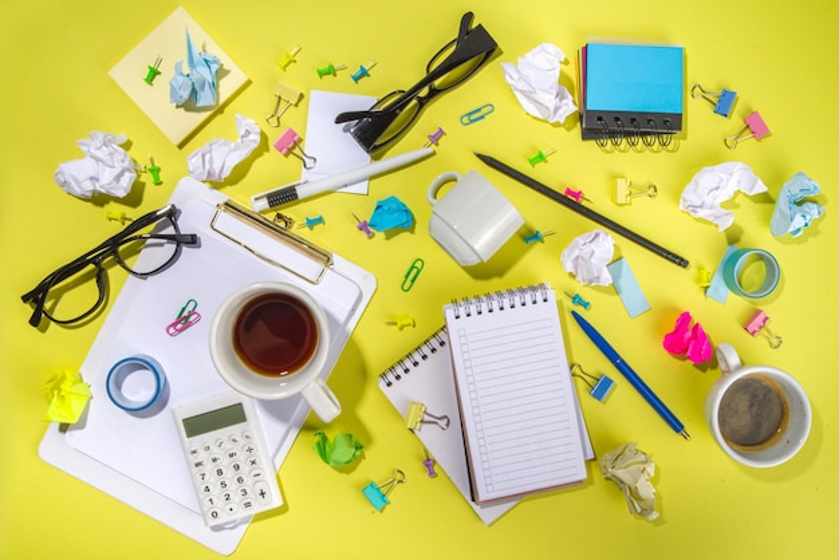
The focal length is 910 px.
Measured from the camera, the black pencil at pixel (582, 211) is 73.2 centimeters away.
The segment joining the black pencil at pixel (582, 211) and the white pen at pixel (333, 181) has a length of 20.0 centimeters.
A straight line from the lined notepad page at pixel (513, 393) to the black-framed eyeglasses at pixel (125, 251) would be 32.8 centimeters long.
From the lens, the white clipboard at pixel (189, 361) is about 71.6 centimeters away.
